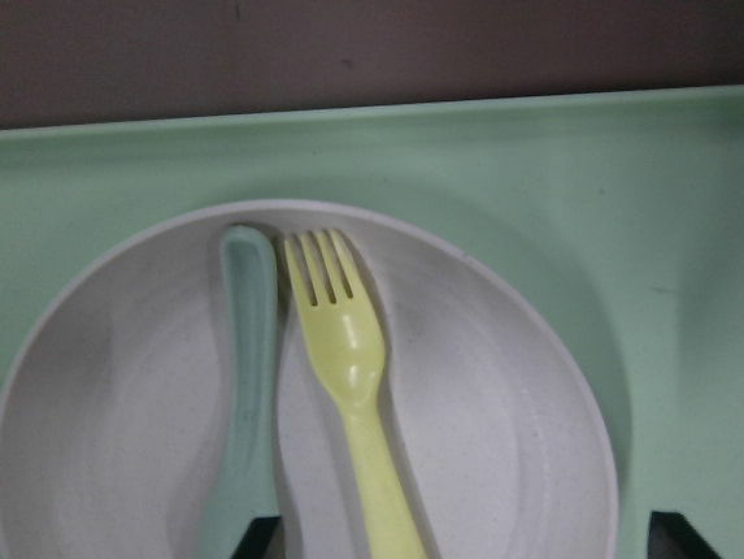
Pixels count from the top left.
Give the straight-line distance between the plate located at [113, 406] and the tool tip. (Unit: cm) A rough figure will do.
12 cm
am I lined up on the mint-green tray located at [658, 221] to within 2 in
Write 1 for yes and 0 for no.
0
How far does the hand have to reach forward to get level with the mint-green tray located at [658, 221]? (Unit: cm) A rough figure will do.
4 cm
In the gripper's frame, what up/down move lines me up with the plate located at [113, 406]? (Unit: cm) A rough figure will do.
2 cm up
